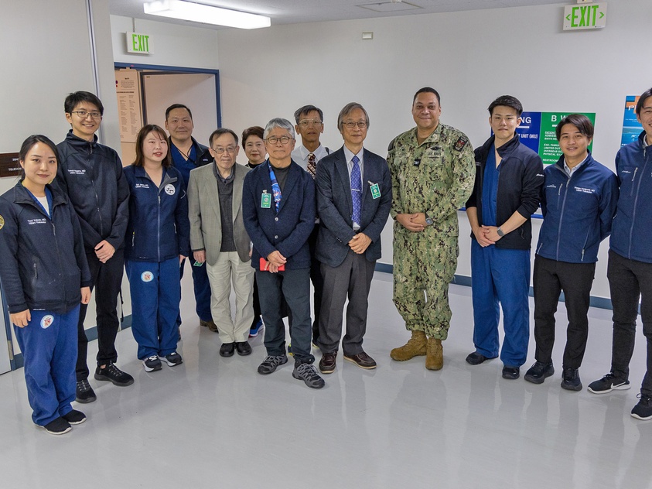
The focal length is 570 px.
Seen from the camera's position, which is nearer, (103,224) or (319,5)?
(103,224)

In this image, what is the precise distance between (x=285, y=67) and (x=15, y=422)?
4394 millimetres

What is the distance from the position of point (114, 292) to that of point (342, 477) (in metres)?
1.79

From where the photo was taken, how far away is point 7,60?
3581 mm

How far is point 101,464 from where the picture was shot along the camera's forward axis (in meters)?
2.80

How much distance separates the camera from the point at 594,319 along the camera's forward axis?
4630 mm

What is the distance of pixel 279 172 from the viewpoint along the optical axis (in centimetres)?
350

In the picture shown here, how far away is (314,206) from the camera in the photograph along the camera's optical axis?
352 cm

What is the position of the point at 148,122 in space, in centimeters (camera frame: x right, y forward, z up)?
(-219, 716, 151)

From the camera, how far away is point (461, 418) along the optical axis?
3.15 meters

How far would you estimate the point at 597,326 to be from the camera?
449cm

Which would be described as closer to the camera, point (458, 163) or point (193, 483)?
point (193, 483)

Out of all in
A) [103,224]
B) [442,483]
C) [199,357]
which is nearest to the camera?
[442,483]

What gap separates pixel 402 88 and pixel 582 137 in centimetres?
267

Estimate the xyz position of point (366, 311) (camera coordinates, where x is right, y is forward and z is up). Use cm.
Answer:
(27, 375, -44)

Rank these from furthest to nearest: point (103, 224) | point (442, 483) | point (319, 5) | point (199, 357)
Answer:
point (319, 5) → point (199, 357) → point (103, 224) → point (442, 483)

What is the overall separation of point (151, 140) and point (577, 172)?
8.23 ft

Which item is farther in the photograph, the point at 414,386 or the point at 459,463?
the point at 414,386

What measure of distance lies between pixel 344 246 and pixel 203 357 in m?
1.33

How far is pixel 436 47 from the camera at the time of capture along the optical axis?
5293mm

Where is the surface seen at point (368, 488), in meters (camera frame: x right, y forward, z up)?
(0.19, 2.56, -1.10)

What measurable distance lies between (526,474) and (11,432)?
2654mm

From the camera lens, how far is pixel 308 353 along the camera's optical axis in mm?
3762
